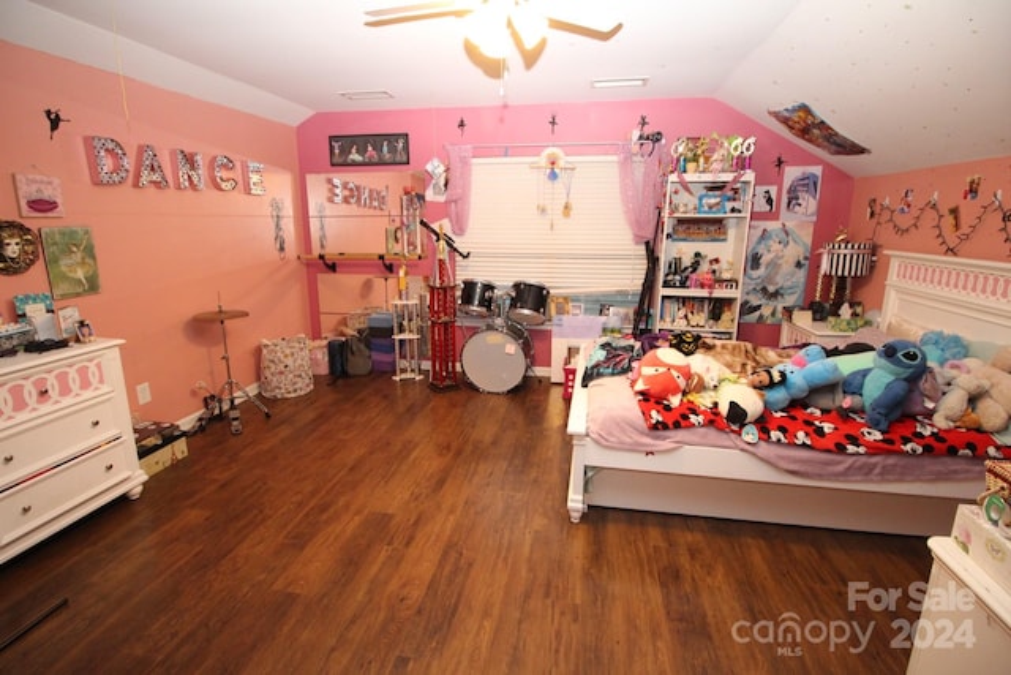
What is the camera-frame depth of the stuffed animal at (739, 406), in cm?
226.8
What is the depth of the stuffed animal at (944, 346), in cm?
252.1
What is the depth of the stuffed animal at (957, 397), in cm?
212.1
